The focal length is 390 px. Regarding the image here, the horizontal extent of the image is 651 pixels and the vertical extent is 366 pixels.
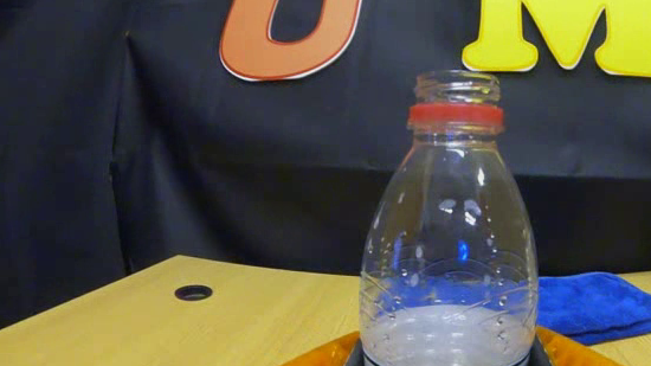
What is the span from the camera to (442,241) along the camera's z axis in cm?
9.5

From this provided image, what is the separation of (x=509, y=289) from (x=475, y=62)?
17.61 inches

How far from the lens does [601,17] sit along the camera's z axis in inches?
14.53

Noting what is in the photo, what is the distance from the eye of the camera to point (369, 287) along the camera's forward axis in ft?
0.362

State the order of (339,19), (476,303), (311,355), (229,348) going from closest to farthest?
(476,303), (311,355), (229,348), (339,19)

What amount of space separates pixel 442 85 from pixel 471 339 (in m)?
0.083

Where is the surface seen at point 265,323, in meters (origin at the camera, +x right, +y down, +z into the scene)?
(-0.076, 0.173, 0.391)

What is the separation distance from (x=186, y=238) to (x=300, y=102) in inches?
14.33

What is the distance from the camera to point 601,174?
38.8cm

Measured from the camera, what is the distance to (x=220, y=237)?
64.8 cm

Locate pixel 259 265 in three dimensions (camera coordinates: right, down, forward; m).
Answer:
(-0.117, 0.155, 0.619)

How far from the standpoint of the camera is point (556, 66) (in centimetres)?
40.6

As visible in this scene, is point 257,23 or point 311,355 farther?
point 257,23

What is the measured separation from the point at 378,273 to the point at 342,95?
45.1 centimetres

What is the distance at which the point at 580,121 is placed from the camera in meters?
0.396

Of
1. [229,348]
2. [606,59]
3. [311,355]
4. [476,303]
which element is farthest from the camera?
[606,59]

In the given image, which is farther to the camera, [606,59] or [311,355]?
[606,59]

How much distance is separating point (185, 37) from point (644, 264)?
901 millimetres

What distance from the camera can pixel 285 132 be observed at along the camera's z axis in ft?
1.831

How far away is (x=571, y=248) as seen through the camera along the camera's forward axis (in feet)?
1.399

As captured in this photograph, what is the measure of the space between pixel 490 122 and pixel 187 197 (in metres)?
0.650

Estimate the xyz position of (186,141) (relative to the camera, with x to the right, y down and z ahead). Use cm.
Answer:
(-25.5, -7.9, 64.2)

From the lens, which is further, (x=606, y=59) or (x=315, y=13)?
(x=315, y=13)
